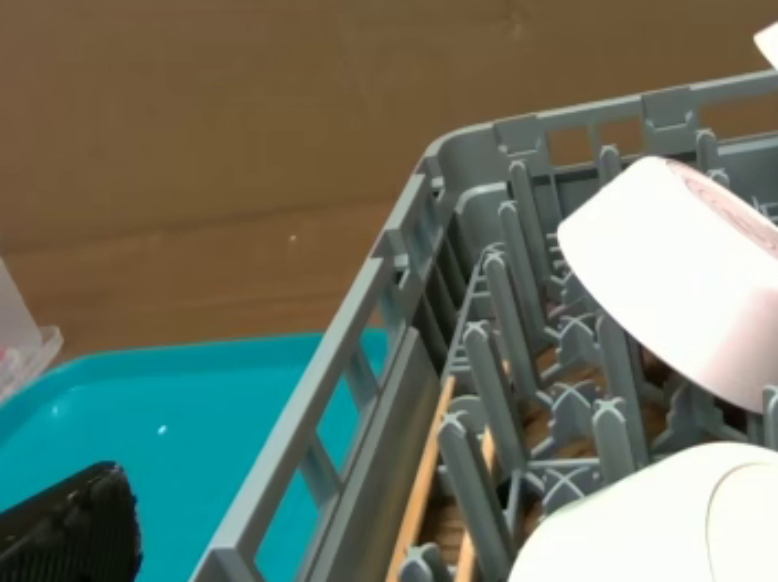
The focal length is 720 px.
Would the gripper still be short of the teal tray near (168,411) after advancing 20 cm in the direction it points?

yes

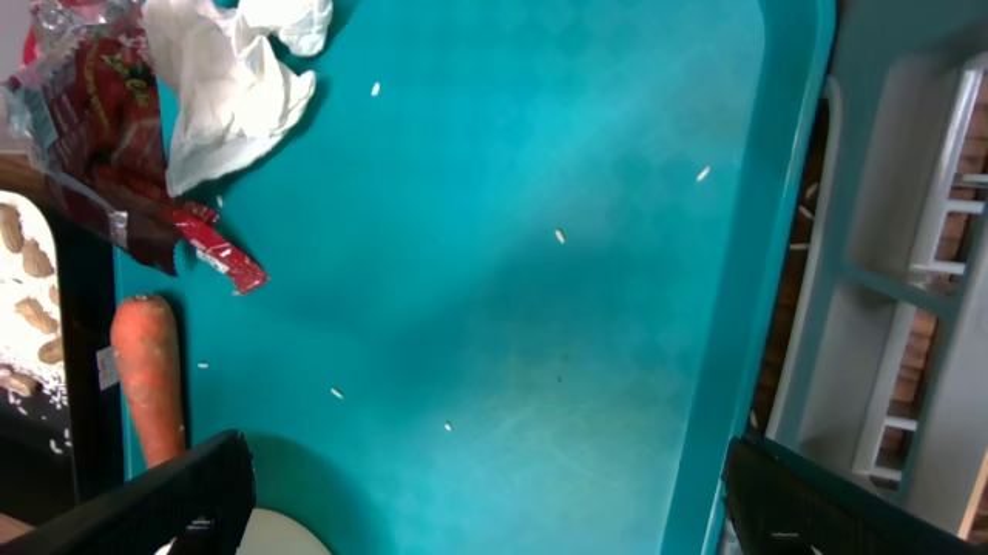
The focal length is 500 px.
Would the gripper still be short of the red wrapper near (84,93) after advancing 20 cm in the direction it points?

no

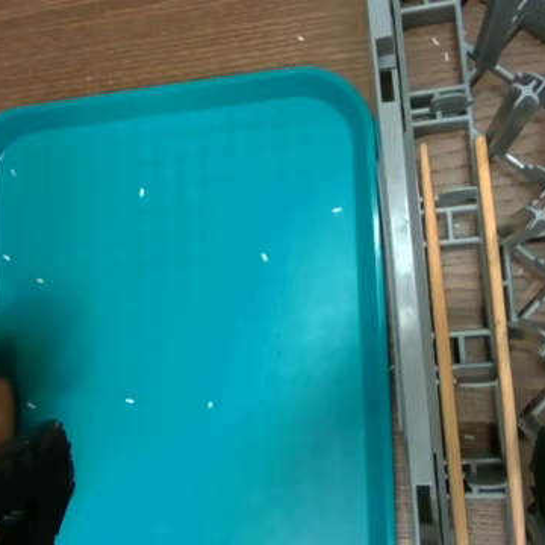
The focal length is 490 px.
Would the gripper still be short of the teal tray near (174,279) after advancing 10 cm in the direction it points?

yes

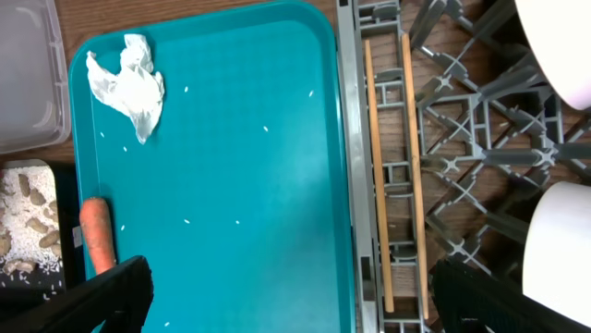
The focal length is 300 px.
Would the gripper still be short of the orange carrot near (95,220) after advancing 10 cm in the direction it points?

yes

